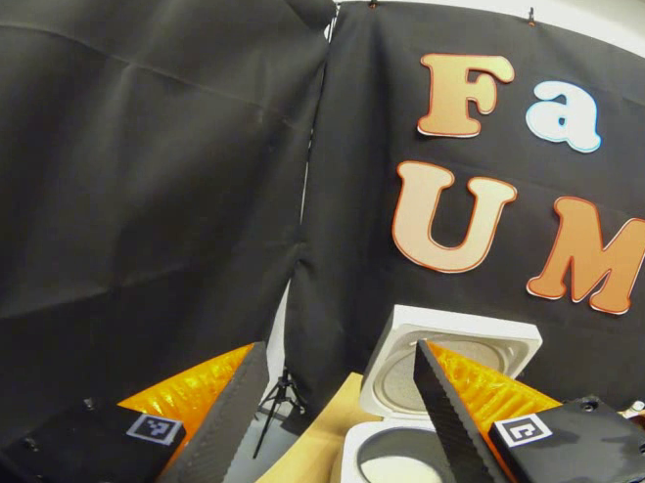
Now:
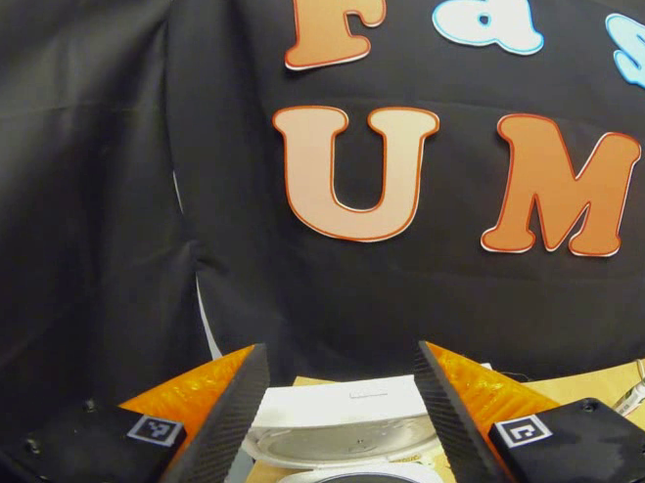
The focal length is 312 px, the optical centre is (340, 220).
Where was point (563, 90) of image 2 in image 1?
[606, 182]
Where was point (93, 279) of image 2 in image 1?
[224, 246]
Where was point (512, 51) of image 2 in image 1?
[576, 149]
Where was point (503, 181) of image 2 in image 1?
[551, 244]
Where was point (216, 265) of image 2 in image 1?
[311, 269]
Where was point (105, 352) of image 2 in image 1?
[202, 308]
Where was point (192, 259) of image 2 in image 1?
[295, 258]
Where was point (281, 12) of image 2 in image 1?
[419, 83]
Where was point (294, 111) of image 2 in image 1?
[415, 164]
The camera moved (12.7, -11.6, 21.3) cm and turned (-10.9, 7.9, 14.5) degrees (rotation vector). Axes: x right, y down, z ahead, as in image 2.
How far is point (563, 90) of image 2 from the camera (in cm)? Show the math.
In image 1: (606, 182)
Lens distortion: too large to triangulate
Depth by eye ≈ 45.9 cm
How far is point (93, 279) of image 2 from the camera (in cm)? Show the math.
In image 1: (224, 246)
Lens distortion: too large to triangulate
Depth by eye ≈ 47.8 cm
